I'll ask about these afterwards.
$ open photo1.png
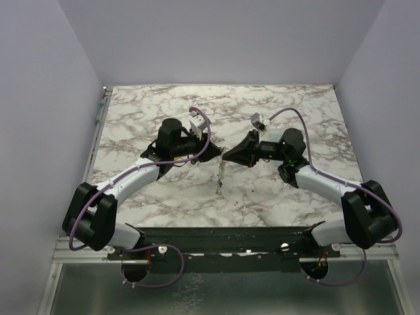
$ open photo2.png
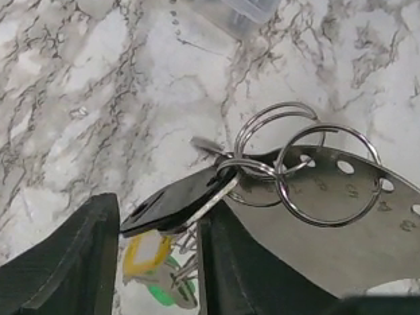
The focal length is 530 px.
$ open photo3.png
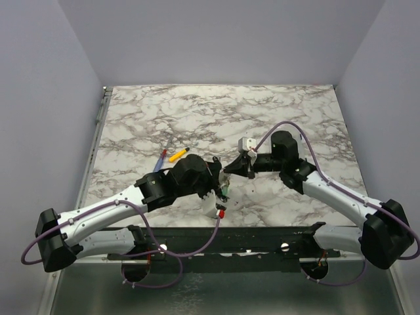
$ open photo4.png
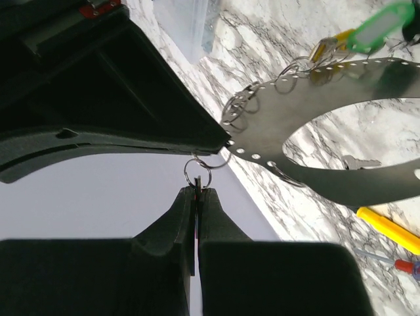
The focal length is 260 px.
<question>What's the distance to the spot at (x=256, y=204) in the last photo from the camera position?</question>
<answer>about 73 centimetres</answer>
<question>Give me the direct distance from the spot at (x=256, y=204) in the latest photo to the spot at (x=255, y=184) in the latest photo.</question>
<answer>about 10 centimetres</answer>
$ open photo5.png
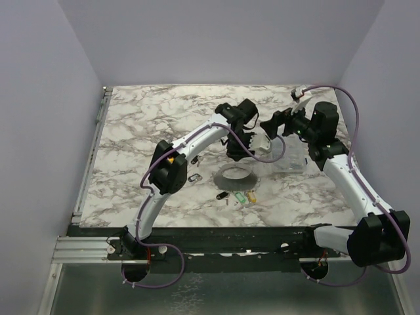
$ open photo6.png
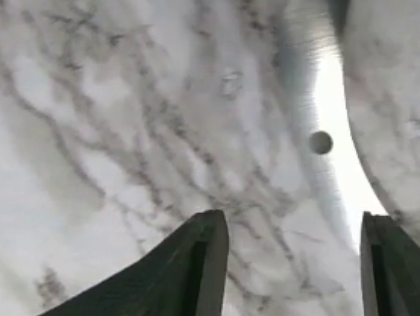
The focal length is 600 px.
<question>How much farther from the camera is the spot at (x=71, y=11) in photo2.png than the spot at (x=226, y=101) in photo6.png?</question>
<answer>14 centimetres</answer>
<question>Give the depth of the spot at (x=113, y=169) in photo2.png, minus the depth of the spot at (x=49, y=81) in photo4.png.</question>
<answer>21 centimetres</answer>
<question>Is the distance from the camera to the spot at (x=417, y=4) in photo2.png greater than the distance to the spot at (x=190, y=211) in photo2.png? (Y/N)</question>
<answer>Y</answer>
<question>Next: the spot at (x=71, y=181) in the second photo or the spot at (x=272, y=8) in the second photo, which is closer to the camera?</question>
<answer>the spot at (x=71, y=181) in the second photo</answer>
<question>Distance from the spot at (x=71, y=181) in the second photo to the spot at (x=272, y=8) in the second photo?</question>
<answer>about 18 centimetres</answer>
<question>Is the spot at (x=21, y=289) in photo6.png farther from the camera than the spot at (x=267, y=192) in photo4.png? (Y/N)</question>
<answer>N</answer>
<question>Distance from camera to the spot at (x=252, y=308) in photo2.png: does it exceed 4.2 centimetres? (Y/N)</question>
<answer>Y</answer>
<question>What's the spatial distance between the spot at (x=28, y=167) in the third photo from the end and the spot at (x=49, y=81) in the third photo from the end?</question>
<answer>about 5 centimetres</answer>
